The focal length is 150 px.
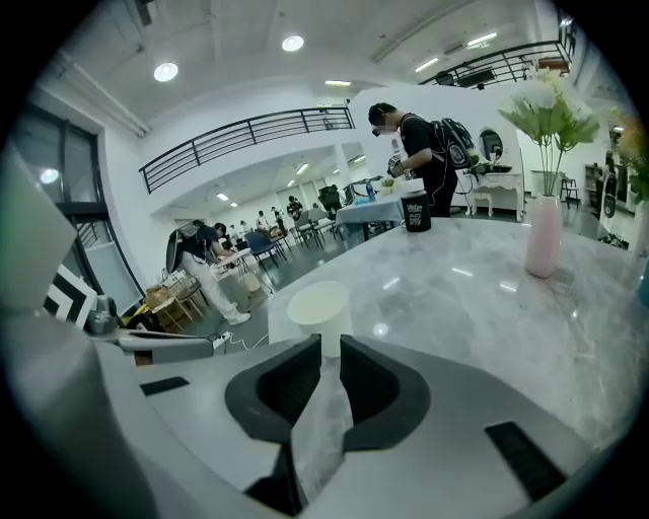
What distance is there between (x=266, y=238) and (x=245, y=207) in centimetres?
228.4

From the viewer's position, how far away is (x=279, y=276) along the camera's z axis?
2462mm

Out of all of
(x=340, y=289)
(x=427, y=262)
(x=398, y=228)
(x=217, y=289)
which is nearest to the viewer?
(x=340, y=289)

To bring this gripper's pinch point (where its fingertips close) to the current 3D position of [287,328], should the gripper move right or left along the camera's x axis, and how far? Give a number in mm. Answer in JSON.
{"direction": "left", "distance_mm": 60}

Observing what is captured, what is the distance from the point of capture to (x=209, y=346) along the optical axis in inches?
5.62

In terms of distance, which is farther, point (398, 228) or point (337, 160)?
point (337, 160)

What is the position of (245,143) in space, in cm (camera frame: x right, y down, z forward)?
(-199.4, -290.7, 294.0)

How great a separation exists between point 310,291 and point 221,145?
4567mm

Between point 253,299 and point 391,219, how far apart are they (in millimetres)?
2001

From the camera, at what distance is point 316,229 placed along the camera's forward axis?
299.0 cm

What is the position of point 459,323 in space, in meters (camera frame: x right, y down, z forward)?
(0.162, 0.076, 0.145)

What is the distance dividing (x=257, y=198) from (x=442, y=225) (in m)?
5.24

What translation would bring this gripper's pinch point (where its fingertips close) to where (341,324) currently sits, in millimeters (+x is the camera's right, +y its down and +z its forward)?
(22, 14, 48)

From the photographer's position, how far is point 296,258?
9.827ft

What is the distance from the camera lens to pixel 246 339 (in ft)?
4.30

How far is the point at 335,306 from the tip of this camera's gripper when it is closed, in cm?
5.2

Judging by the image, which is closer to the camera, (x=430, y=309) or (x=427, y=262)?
(x=430, y=309)

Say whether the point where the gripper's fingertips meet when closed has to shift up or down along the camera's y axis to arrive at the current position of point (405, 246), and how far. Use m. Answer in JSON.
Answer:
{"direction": "up", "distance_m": 0.092}

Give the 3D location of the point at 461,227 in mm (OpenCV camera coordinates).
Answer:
(397, -101, 360)

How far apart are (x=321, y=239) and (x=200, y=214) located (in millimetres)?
4098

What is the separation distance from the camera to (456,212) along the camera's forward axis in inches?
97.77

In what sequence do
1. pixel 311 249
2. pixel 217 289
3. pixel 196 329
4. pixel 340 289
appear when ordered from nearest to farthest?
pixel 340 289 < pixel 217 289 < pixel 196 329 < pixel 311 249

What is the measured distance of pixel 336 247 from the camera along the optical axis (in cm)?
283.8

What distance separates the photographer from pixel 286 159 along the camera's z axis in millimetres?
3645

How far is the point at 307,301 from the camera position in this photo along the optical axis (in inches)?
6.99

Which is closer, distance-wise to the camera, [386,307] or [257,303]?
[386,307]

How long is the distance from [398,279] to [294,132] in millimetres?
4765
